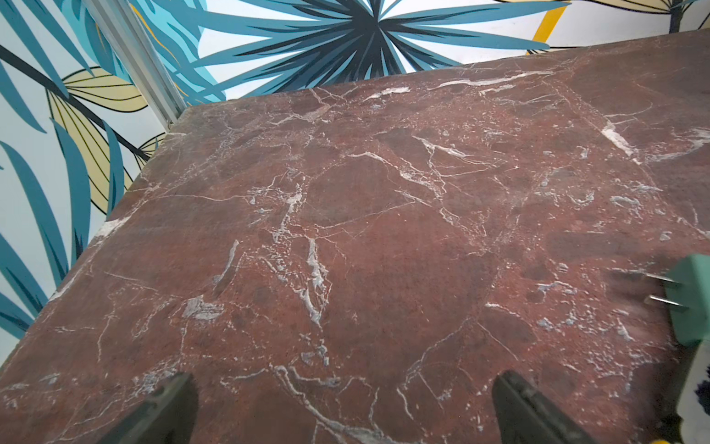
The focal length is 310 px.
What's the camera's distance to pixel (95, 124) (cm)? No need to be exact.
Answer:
35
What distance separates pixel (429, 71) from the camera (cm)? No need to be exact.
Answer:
38
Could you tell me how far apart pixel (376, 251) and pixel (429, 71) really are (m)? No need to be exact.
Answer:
0.26
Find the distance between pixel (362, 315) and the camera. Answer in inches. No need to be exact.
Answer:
8
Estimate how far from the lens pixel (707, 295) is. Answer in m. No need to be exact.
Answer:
0.15
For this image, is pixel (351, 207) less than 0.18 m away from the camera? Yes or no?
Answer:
No.
